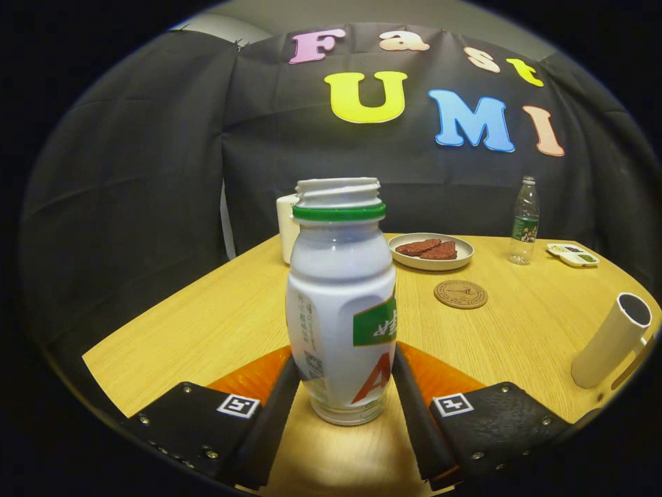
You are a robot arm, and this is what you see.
How far away does the point at (429, 210) sit from the point where this was shot? Use a full sentence.
Answer: The camera sees the point at (429, 210) at a depth of 71.2 cm.
How much greater is the camera distance to the point at (212, 201) than to the point at (536, 317)? Use a full sentence.
Answer: The depth of the point at (212, 201) exceeds that of the point at (536, 317) by 54.8 cm.
How far back from the lens is the desk at (213, 324)? Use a full sentence.
Answer: The depth of the desk at (213, 324) is 25.9 cm.
For the point at (373, 189) and the point at (166, 178), which is farther from the camera? Use a full sentence.
Answer: Of the point at (373, 189) and the point at (166, 178), the one farther from the camera is the point at (166, 178).
Give the depth of the point at (349, 364) relative to the camera. Use a full sentence.
Answer: The depth of the point at (349, 364) is 9.3 cm.
Quick one: depth of the point at (507, 151)? Use a full sentence.
Answer: The point at (507, 151) sits 58.4 cm from the camera.
